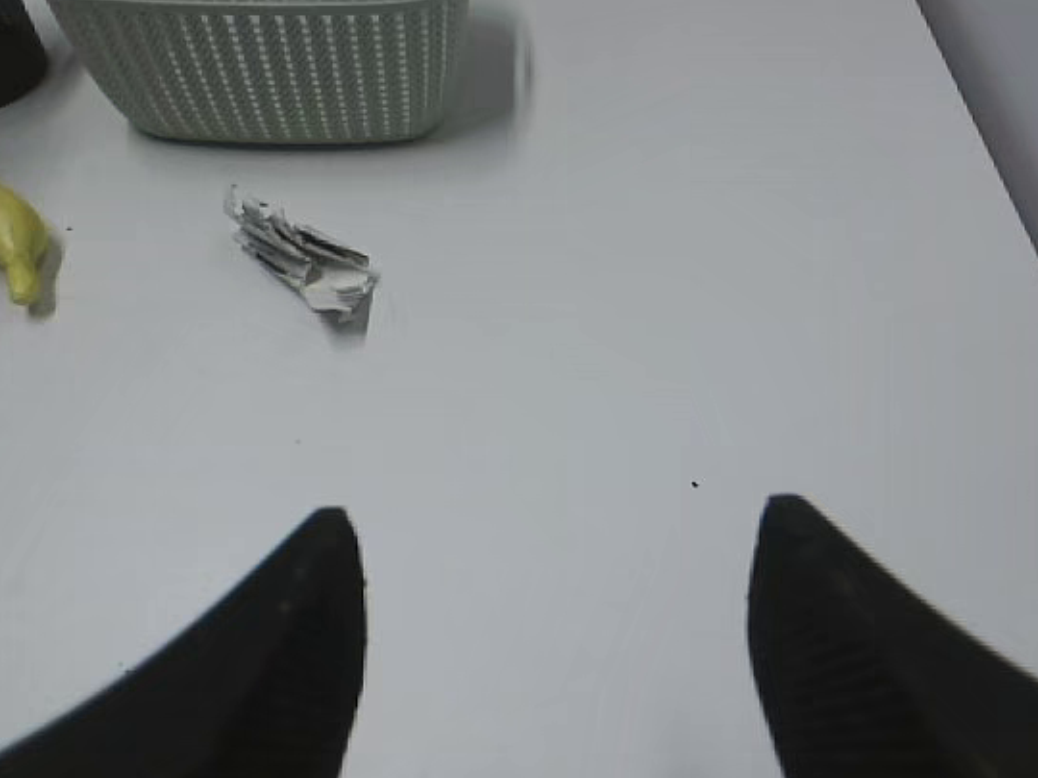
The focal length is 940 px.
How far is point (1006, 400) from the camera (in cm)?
41.0
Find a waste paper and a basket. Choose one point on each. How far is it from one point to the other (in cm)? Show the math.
Waste paper: at (302, 264), depth ≈ 43.8 cm
Basket: at (262, 52), depth ≈ 44.4 cm
Gap across the image ≈ 10.2 cm
Depth gap = 44.4 − 43.8 = 0.6 cm
Total distance = √(gap across the image² + depth gap²) = √(10.2² + 0.6²) = 10.2 cm
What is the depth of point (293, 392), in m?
0.403
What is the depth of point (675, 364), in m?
0.417
